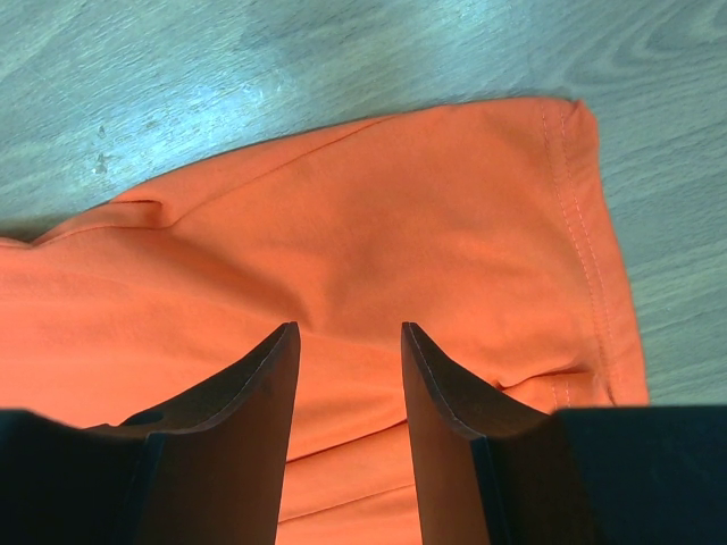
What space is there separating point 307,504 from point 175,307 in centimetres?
14.9

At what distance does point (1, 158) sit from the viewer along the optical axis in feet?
0.585

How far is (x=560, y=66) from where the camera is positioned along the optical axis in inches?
6.31

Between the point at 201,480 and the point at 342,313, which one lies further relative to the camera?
the point at 342,313

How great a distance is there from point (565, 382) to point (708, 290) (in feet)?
0.250

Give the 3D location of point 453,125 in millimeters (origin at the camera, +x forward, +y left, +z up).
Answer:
(169, -33, 57)

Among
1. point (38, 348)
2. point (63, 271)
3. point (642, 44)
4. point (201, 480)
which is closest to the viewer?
point (201, 480)

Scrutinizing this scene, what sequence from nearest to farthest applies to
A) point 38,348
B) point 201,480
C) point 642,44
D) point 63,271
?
point 201,480, point 642,44, point 63,271, point 38,348

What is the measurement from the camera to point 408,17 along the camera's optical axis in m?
0.154

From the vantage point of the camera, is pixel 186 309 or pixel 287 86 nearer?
pixel 287 86

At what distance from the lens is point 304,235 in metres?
0.191

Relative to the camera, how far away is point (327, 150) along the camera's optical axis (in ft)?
0.571

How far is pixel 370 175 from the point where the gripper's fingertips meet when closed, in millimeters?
67

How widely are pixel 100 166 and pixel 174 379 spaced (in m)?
0.109

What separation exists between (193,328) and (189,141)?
0.086m

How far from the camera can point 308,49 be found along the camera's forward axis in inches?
6.26

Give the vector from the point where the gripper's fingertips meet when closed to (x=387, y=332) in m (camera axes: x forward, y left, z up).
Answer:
(0.061, -0.016, -0.007)

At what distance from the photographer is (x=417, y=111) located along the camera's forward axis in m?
0.168

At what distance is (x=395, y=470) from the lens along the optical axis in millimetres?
256

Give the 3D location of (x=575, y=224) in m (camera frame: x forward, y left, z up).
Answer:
(0.187, -0.088, 0.021)

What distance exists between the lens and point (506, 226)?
0.188 m

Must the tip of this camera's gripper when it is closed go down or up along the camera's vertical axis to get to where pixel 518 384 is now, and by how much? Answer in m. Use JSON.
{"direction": "down", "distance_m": 0.036}

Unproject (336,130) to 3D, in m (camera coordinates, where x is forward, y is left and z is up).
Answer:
(0.171, 0.011, 0.056)

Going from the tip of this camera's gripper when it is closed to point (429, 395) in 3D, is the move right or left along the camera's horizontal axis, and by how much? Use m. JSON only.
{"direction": "right", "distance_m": 0.018}

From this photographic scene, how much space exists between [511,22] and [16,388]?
28.8 centimetres

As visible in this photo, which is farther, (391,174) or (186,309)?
(186,309)

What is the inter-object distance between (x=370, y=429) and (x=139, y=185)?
165 millimetres
